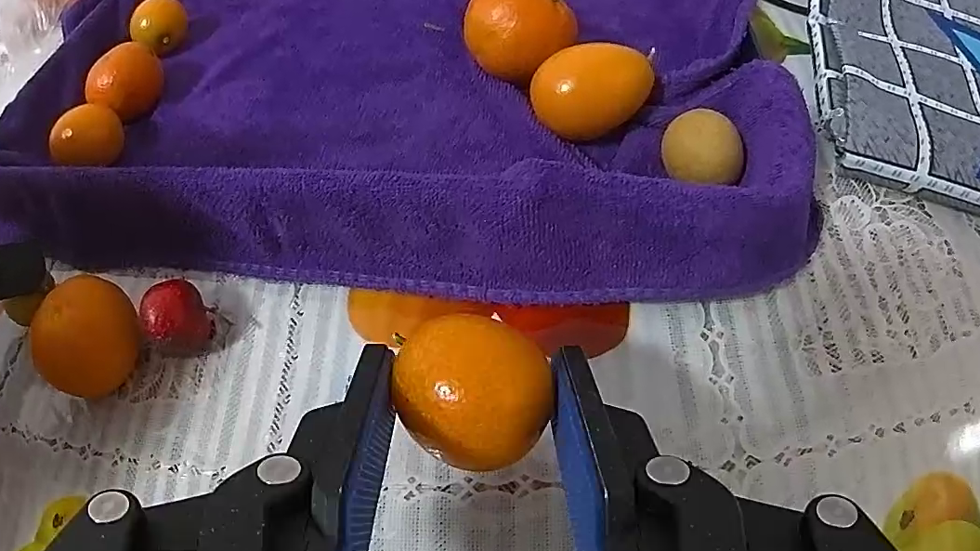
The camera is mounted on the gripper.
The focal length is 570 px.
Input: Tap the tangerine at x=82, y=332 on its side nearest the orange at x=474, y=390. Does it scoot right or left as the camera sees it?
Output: left
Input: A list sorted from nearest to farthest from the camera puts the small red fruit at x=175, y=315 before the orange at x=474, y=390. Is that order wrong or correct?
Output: wrong
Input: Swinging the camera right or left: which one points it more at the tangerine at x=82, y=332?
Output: left
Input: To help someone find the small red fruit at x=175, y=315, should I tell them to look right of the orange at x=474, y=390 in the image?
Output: no
